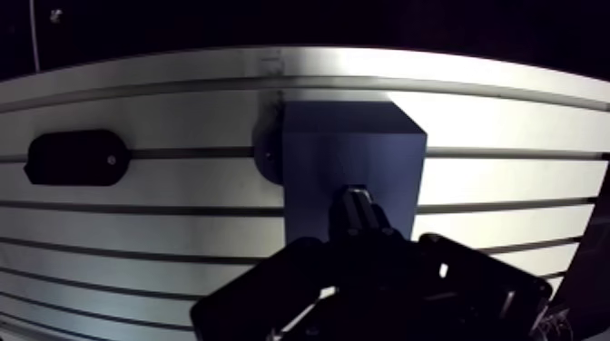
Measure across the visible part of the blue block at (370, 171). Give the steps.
Real span ≈ 7.3 cm
Edges: (282, 171), (421, 171)
Span in the image = 421 - 282 = 139 px
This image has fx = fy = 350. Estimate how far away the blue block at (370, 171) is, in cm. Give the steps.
Distance from the camera = focal length × real span / span in the image = 350 × 7.3 / 139 = 18.4 cm
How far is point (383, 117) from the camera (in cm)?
19.4
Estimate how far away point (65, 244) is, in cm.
29.2
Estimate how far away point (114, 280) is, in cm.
30.9
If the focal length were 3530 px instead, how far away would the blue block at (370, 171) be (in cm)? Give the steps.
Distance from the camera = focal length × real span / span in the image = 3530 × 7.3 / 139 = 185.4 cm
